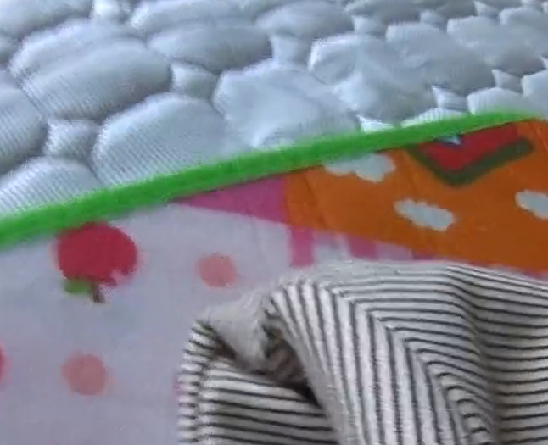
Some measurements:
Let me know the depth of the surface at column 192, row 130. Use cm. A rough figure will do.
~28 centimeters.

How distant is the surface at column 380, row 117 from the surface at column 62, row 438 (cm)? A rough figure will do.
~23 centimeters.

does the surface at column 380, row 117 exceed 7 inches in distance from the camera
Yep.

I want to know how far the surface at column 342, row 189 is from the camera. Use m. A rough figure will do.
~0.28 meters.

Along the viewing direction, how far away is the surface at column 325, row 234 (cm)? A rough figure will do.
~26 centimeters.

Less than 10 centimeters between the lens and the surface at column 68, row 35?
Nope.

